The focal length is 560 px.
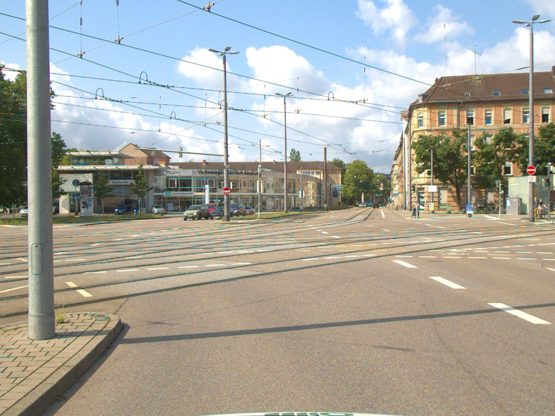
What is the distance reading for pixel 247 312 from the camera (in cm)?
817

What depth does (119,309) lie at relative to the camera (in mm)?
7540

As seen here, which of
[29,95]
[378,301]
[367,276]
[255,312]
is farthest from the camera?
[29,95]

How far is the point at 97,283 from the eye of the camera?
36.9 feet

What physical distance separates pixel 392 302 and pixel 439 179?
7055 cm

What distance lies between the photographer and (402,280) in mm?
11605

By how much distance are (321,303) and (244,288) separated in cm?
183

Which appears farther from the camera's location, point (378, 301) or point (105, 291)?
point (105, 291)

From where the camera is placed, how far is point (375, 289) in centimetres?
1054

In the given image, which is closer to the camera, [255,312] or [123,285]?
[255,312]

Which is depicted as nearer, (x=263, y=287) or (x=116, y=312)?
(x=116, y=312)

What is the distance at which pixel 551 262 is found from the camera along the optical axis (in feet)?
50.5

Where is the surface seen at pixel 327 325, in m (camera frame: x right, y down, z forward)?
(0.66, 1.48, 7.38)

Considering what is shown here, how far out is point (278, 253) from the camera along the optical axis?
57.6 feet

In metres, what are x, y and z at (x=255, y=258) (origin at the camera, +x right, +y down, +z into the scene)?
(-0.64, 1.38, 15.97)

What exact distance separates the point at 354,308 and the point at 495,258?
29.8 feet

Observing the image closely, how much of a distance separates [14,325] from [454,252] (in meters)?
14.1

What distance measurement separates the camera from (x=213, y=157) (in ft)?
157

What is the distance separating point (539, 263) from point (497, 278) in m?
3.56

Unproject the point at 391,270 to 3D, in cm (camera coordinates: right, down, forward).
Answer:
(265, 139, 1305)

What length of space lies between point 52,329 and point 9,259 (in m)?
11.8

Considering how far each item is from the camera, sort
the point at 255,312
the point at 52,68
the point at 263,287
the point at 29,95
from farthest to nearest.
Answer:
the point at 29,95, the point at 263,287, the point at 255,312, the point at 52,68

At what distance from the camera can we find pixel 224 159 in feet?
157
